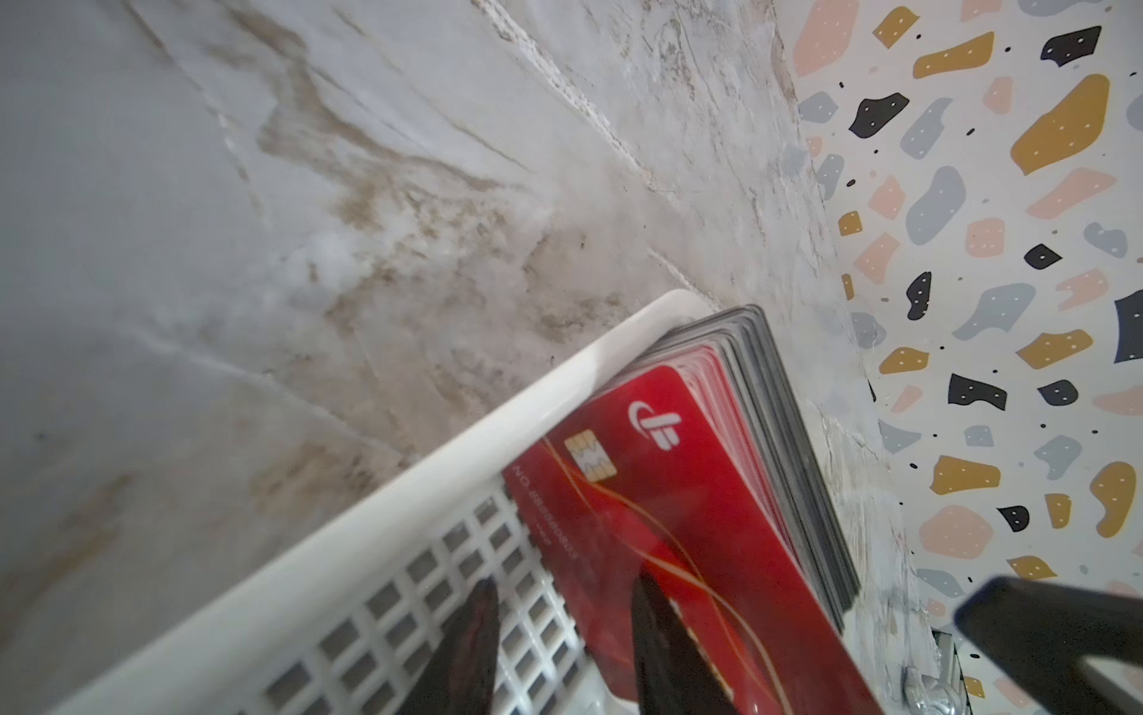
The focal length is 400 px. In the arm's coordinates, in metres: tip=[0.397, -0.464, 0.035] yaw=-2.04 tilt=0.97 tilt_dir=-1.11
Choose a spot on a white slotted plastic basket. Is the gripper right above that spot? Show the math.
White slotted plastic basket: at (319, 639)
Where the gripper would land: (536, 589)
Error right in the picture ~ -0.049 m
Error up in the picture ~ 0.000 m
Picture right, in the arm's axes = (cos(yaw), sin(yaw)) = (cos(-2.04), sin(-2.04)) = (-0.452, -0.892)
Picture up, in the arm's axes = (-sin(yaw), cos(yaw)) = (0.892, -0.452)
Move = error right * picture right + error up * picture up = -0.049 * (-0.452, -0.892) + 0.000 * (0.892, -0.452) = (0.022, 0.044) m
Target = tip + move = (0.397, -0.464) + (0.022, 0.044) = (0.419, -0.420) m
Distance to move = sqrt(0.022**2 + 0.044**2) = 0.049 m
Lined up (within 0.02 m)? 0.049 >= 0.02, so no
